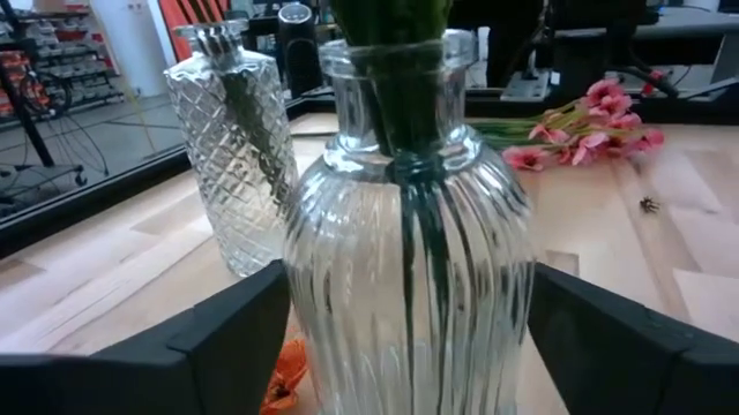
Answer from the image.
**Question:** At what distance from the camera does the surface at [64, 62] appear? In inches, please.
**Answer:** 162.1

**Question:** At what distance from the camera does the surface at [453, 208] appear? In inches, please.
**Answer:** 2.9

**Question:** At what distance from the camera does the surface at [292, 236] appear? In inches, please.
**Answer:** 3.4

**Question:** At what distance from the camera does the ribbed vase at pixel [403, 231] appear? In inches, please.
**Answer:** 2.9

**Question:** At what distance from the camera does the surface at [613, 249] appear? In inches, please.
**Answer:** 8.4

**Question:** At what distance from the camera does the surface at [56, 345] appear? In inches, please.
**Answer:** 7.1

